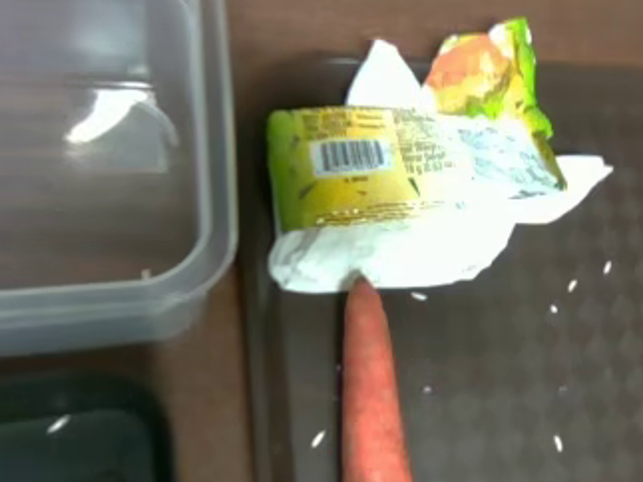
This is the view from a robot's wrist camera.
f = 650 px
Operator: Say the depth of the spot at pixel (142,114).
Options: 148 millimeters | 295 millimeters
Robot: 295 millimeters
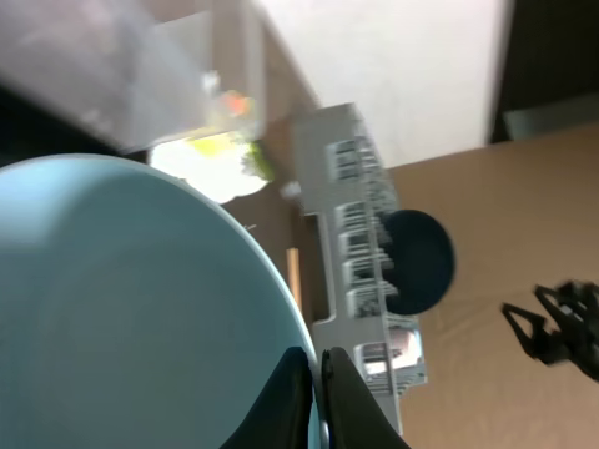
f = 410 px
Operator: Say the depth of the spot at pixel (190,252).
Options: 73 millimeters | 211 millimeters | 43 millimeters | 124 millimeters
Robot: 124 millimeters
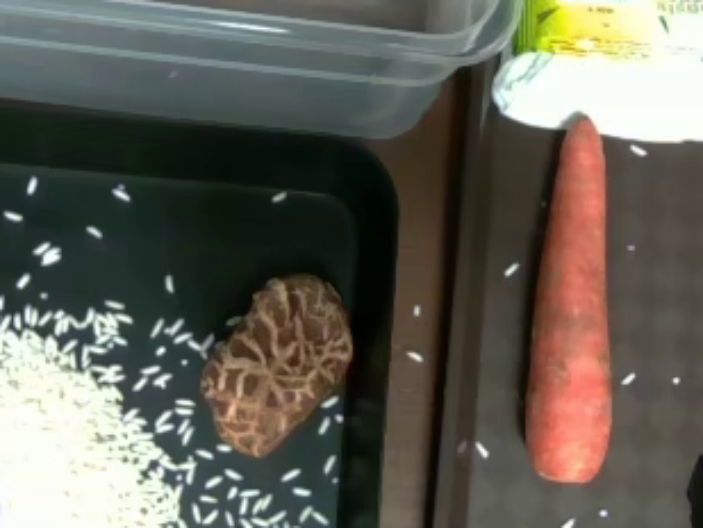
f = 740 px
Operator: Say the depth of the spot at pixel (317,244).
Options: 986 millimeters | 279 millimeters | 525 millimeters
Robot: 279 millimeters
